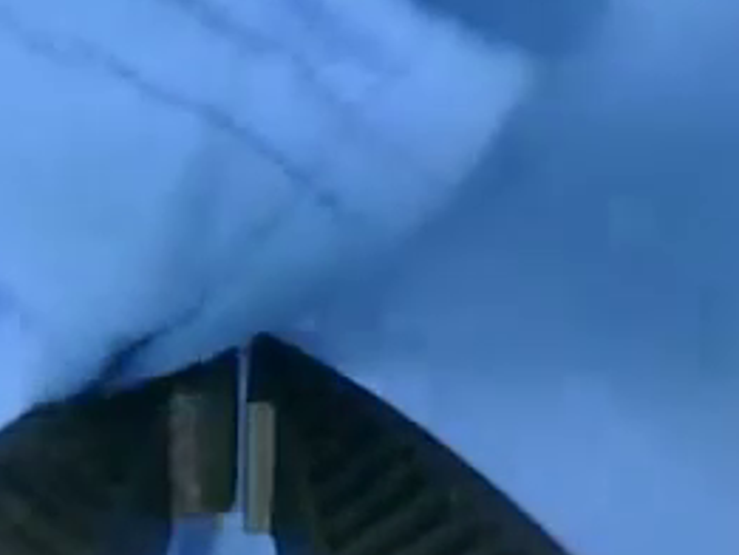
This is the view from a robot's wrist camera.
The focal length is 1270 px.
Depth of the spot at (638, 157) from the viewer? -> 14 centimeters.
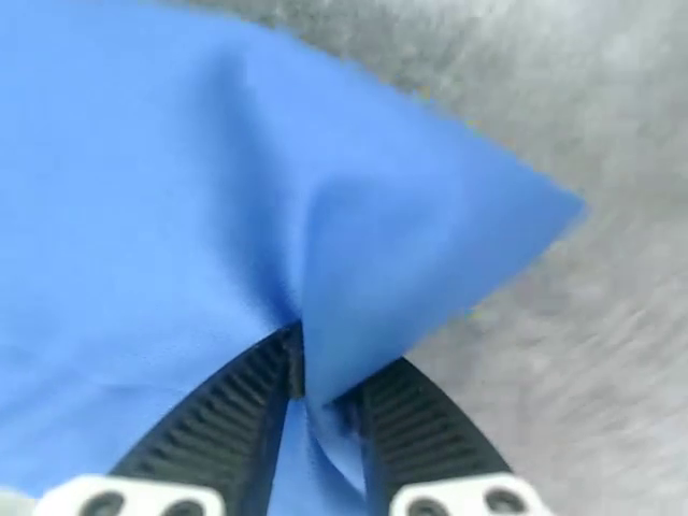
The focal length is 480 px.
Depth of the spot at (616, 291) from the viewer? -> 14 centimeters.
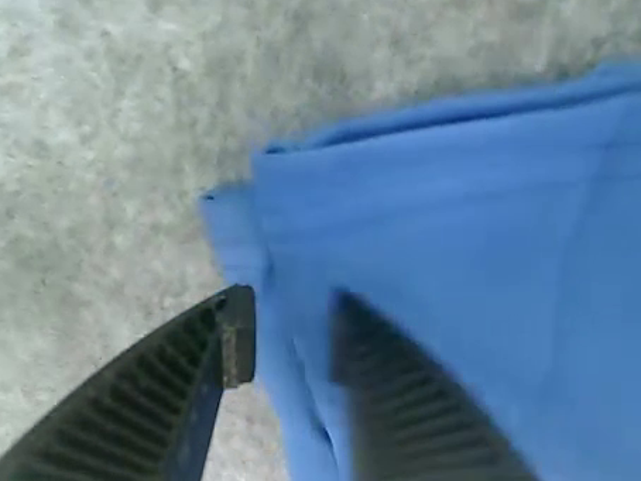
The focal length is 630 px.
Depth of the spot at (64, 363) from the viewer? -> 18 centimeters.
